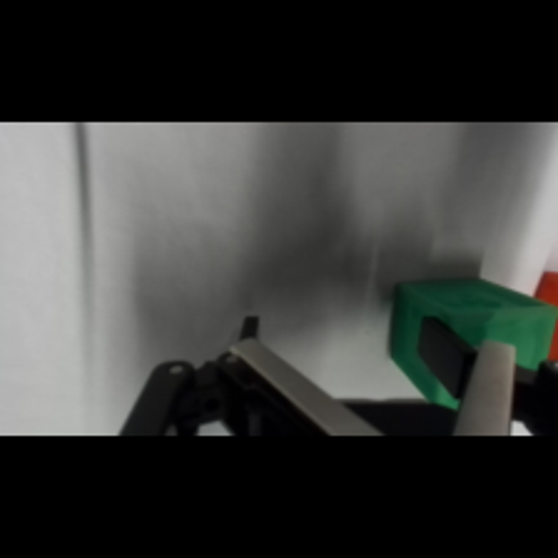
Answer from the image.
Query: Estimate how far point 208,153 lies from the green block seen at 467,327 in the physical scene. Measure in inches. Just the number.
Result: 6.0
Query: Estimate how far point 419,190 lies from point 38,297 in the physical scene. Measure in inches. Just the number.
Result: 8.8
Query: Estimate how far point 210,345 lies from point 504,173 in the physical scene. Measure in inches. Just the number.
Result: 7.9
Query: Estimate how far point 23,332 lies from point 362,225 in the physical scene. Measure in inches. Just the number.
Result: 8.0
